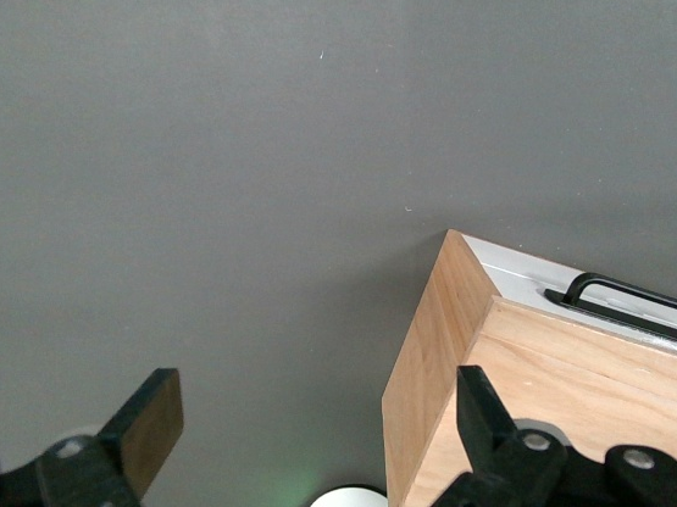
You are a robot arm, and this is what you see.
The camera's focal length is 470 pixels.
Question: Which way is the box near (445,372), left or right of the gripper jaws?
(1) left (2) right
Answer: 2

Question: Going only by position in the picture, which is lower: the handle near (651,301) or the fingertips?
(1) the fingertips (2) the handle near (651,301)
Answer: 1

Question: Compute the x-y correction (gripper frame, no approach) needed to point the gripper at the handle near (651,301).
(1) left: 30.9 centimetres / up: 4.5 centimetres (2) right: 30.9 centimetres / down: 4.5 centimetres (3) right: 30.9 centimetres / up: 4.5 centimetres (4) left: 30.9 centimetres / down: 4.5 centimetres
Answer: 2

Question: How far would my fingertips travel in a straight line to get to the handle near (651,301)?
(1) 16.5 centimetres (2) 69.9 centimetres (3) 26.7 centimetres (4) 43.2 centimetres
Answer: 4

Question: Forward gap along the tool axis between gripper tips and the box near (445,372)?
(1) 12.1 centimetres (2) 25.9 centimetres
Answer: 2

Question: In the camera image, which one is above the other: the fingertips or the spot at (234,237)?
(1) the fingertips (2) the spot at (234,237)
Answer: 2

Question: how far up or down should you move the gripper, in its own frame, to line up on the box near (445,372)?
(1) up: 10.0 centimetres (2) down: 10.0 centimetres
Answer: 2

